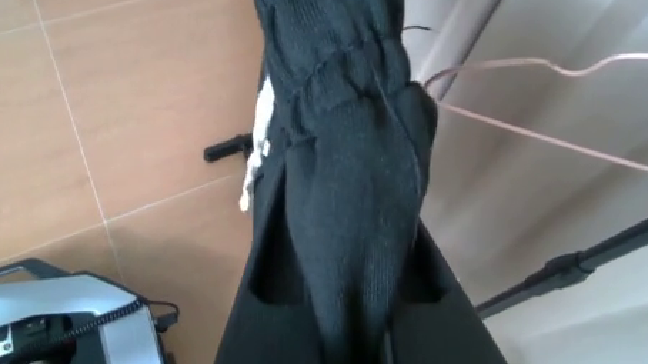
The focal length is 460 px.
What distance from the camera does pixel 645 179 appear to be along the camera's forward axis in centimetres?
71.3

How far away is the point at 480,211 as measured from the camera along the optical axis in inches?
43.42

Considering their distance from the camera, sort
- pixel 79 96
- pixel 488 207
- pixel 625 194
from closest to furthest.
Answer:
pixel 625 194
pixel 488 207
pixel 79 96

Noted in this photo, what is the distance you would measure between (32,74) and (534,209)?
150.1 cm

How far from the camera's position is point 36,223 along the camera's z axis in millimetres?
1211

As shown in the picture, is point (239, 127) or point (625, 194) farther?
point (239, 127)

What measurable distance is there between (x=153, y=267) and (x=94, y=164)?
36.8cm

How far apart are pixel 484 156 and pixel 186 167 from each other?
853 mm

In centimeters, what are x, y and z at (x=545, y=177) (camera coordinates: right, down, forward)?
(42.7, -0.8, 91.3)

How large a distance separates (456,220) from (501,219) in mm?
155

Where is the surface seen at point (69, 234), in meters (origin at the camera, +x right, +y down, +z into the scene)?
(-0.694, 0.144, 1.217)

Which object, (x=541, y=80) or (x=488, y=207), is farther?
(x=488, y=207)

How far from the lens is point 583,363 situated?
0.958m

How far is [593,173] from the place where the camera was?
2.651 ft

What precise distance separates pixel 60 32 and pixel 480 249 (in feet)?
4.940

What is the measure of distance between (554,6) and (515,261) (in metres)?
0.551

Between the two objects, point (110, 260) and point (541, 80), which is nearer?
point (541, 80)

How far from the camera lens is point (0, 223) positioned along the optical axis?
119.3 cm

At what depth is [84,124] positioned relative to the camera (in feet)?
4.535

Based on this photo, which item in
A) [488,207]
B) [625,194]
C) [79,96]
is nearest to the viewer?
[625,194]

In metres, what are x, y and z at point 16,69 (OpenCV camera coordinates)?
(-0.992, -0.364, 1.423)

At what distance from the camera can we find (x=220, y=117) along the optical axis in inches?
59.34

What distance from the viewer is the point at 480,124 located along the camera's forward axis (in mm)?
1002
